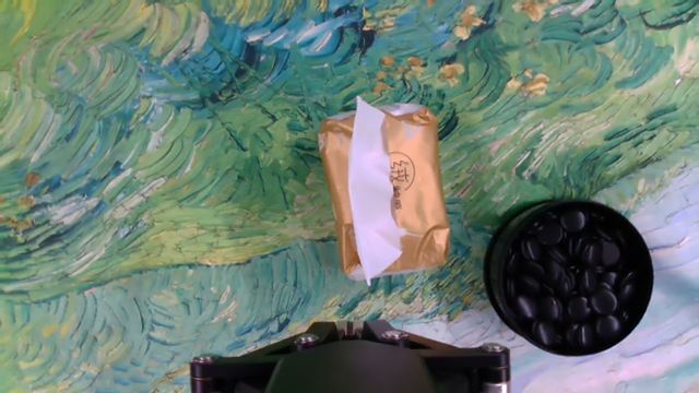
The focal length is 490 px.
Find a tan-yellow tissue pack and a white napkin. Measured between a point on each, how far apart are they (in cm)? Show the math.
Tan-yellow tissue pack: at (421, 197), depth ≈ 39.2 cm
White napkin: at (371, 197), depth ≈ 35.8 cm
Offset across the image ≈ 4.0 cm
Depth offset = 39.2 - 35.8 = 3.4 cm
Total distance = √(offset across the image² + depth offset²) = √(4.0² + 3.4²) = 5.2 cm
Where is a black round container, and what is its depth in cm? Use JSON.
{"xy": [568, 277], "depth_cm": 40.5}
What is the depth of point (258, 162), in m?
0.441
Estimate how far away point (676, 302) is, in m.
0.455
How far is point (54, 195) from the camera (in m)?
0.435
